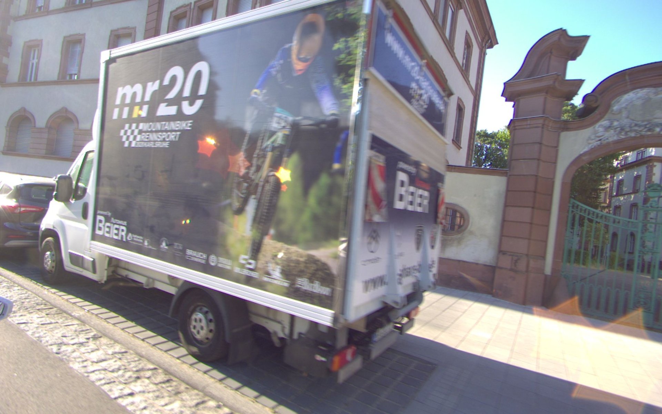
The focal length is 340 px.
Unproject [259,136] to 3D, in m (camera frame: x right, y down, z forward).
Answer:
(-0.58, -0.61, 2.70)

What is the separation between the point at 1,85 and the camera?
2139 centimetres

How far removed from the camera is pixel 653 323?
23.5 ft

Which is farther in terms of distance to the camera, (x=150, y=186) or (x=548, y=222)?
(x=548, y=222)

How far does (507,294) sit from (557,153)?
339cm

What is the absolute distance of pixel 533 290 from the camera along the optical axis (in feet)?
25.7

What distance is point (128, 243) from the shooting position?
3.62 metres

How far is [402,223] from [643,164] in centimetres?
6271

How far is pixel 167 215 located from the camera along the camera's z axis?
3.28m

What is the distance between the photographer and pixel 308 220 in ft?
8.07

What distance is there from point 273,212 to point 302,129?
2.08 feet

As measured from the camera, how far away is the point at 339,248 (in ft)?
7.59

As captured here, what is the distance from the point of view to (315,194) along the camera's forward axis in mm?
2443

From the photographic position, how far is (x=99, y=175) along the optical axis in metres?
4.02

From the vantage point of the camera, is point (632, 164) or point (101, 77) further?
point (632, 164)

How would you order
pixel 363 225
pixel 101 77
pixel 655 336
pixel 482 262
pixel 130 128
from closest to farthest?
pixel 363 225
pixel 130 128
pixel 101 77
pixel 655 336
pixel 482 262

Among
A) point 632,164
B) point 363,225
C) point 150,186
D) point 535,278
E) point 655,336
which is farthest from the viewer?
point 632,164

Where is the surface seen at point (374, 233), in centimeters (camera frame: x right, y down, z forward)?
(31, 12, 251)

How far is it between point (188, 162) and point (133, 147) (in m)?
0.93

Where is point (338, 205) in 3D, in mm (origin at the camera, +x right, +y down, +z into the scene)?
(43, -73, 2328)

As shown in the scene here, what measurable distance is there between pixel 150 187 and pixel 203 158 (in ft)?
2.76

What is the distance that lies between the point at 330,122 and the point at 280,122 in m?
0.46

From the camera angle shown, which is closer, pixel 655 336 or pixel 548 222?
pixel 655 336
